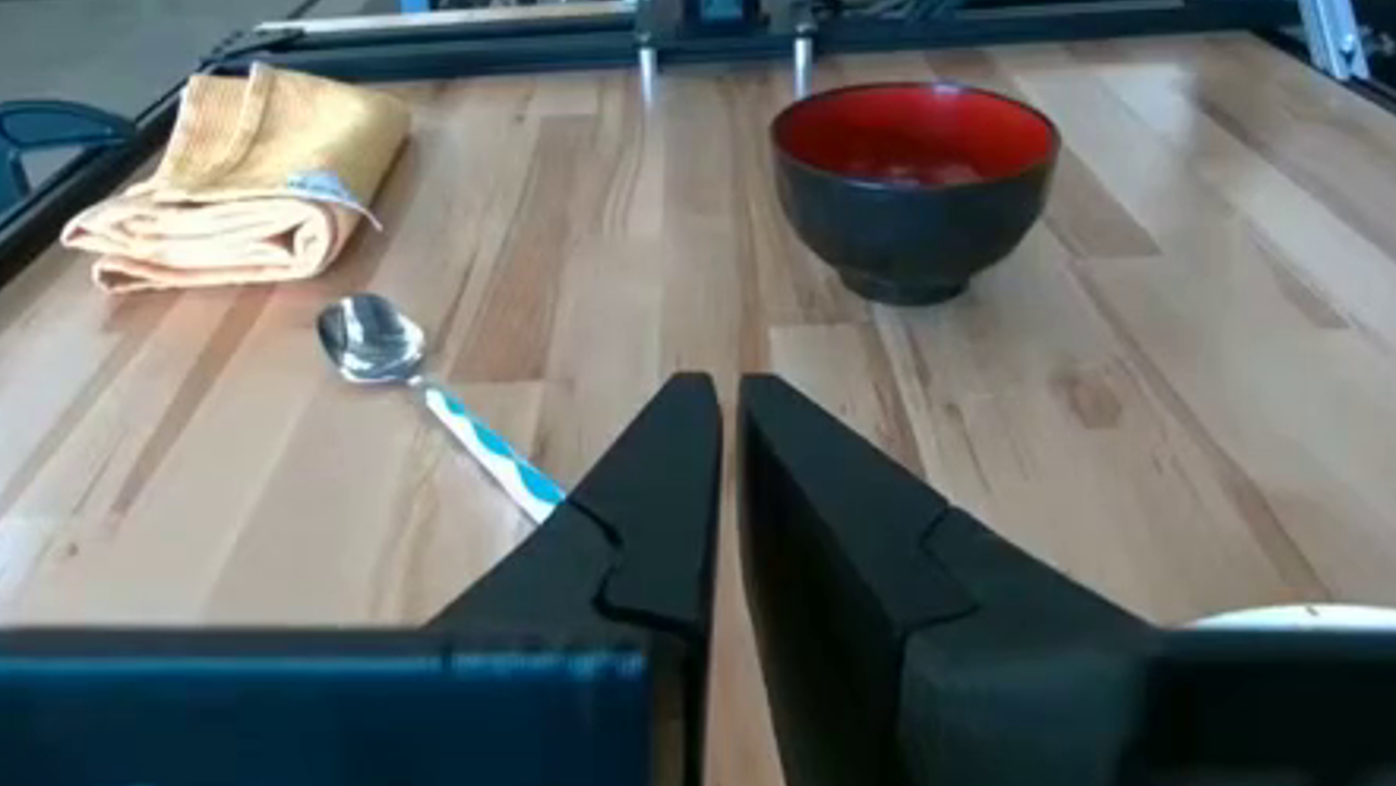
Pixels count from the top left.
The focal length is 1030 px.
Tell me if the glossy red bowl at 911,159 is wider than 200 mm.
no
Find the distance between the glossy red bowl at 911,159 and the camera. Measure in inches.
18.3
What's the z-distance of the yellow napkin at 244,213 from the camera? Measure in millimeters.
460
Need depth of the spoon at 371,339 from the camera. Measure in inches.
16.3
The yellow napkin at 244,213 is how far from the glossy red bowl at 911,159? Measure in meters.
0.302
